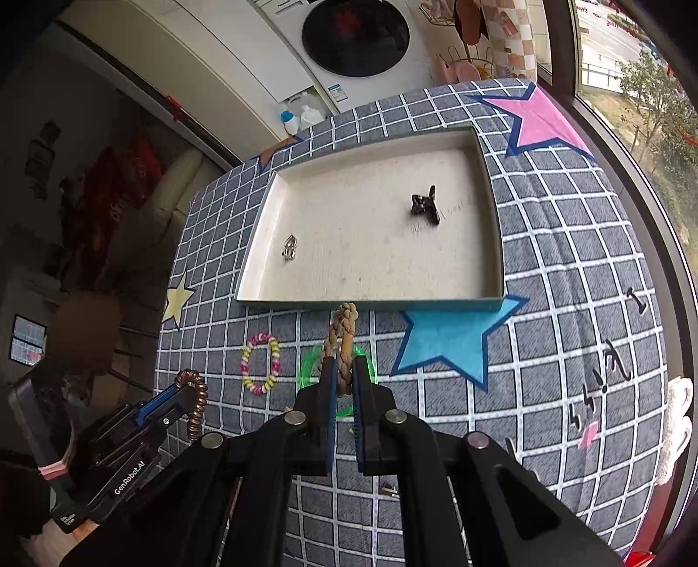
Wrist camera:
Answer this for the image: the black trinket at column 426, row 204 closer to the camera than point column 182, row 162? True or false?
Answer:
true
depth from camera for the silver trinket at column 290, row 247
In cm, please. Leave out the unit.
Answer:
33
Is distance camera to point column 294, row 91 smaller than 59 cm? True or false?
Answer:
false
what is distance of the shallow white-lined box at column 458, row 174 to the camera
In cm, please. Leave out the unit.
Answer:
26
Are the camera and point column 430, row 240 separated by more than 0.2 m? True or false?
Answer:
true
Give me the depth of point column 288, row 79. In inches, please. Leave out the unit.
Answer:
41
